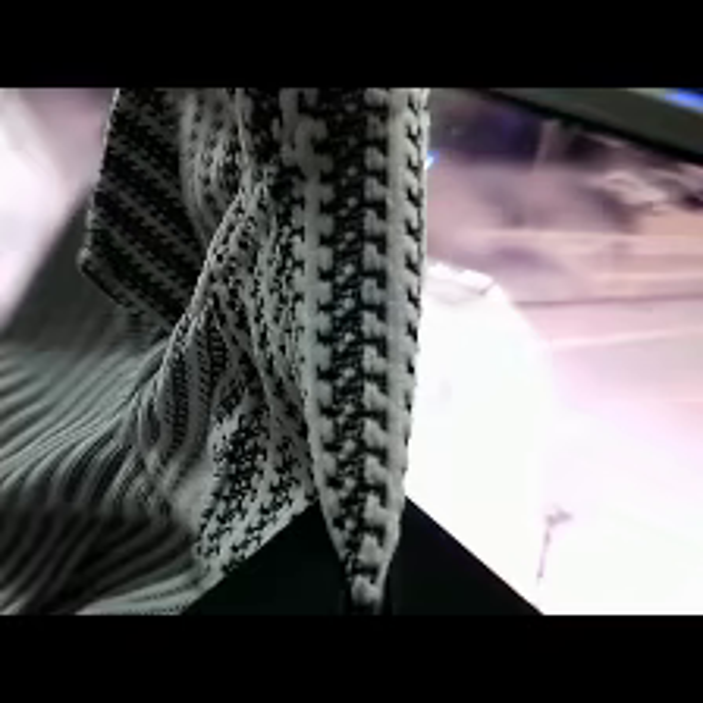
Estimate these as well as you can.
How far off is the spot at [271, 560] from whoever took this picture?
around 0.120 meters
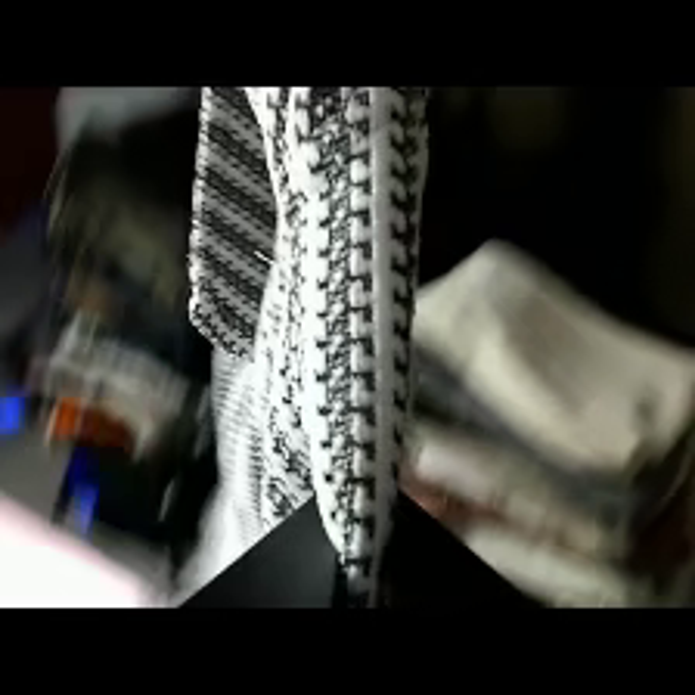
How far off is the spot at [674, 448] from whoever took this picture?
around 0.628 meters
